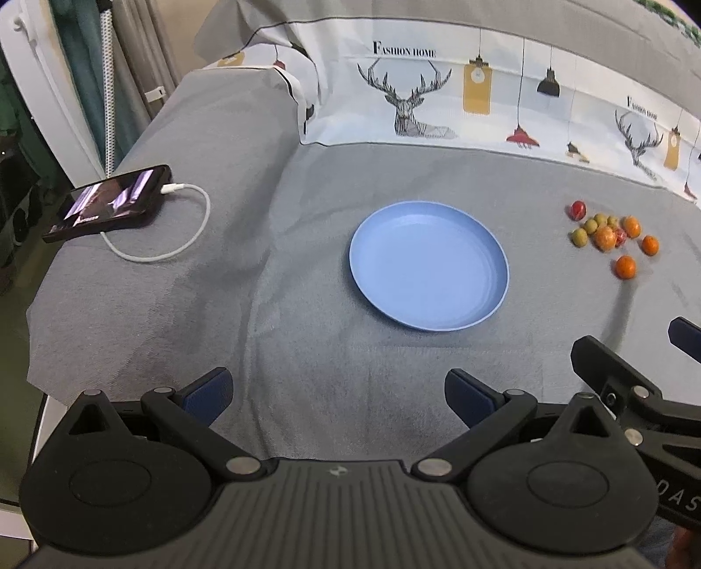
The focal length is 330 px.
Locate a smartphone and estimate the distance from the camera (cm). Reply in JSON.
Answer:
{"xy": [110, 204], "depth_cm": 24.6}

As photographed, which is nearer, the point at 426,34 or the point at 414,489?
the point at 414,489

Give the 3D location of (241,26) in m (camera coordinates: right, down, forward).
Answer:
(-0.218, -0.580, 0.511)

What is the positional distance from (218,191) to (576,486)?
0.338m

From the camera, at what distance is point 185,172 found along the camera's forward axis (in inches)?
11.36

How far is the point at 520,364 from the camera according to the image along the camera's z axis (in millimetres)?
319

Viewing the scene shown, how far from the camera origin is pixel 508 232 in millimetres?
424

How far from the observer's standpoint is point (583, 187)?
0.472 m

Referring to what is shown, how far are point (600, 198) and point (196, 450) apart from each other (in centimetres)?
69.2

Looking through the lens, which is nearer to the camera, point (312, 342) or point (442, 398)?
point (442, 398)

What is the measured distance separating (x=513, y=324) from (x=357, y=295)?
190mm

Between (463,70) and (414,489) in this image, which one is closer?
(414,489)

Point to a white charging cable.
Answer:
[207,209]

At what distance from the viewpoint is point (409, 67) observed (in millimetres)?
531

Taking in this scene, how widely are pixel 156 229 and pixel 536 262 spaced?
17.94 inches

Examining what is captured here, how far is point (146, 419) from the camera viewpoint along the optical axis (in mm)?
81

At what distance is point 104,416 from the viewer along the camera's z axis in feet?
0.227

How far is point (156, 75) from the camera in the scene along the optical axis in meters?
0.619

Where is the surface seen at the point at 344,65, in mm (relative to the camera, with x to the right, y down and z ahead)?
(6, -451, 535)
